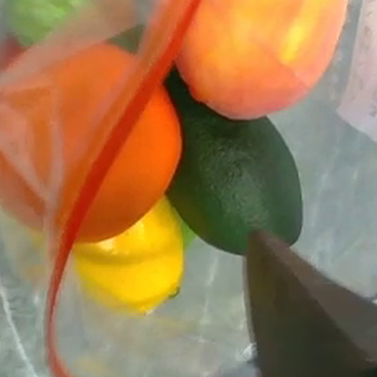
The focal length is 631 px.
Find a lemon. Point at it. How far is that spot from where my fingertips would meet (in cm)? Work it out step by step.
Where the fingertips would meet: at (117, 241), depth: about 14.9 cm
Lemon: at (127, 265), depth: about 28.1 cm
Ahead = object depth - fingertip depth = 28.1 - 14.9 = 13.2 cm
Right of the fingertips: about -0.1 cm
Down from the fingertips: about 2.7 cm
Total distance = sqrt(ahead^2 + right^2 + down^2) = sqrt(13.2^2 + (-0.1)^2 + 2.7^2) = 13.5 cm
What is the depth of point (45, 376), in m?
0.380
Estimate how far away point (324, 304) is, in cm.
9.6
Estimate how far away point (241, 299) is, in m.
0.455
